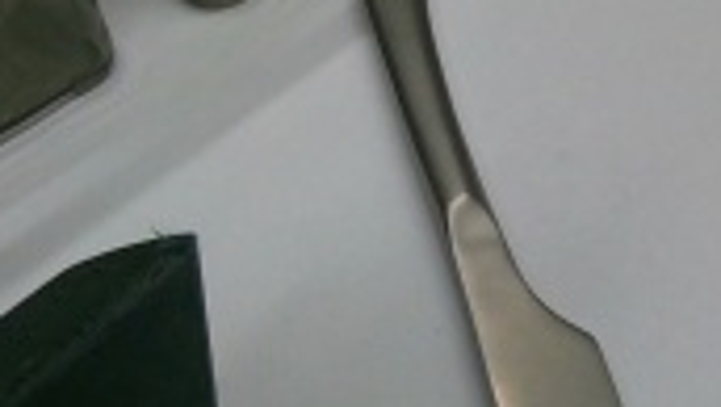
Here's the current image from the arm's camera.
Query: When you look at this picture and think about how far things are from the camera, which would you say is nearer, the knife located at (542,379) or the spot at (479,90)? Answer in a sentence.
Result: The knife located at (542,379) is closer.
Query: Estimate how far from the lens the spot at (312,367) is. Answer in a sentence.
Result: I'd estimate 16.7 centimeters.
Query: Tell me: the spot at (584,346) or the spot at (366,169), which is nearer the camera? Answer in a sentence.
Result: It's the spot at (584,346).
Query: Which is the more distant of the spot at (584,182) and the spot at (651,44)? Answer in a sentence.
Result: The more distant is the spot at (651,44).
Query: The spot at (102,123) is how far from the camera? Answer in a sentence.
Result: The depth is 21.3 centimeters.
Query: what is distance between the knife located at (542,379) and the spot at (651,44)
Tell me briefly.
Result: 10.3 centimeters
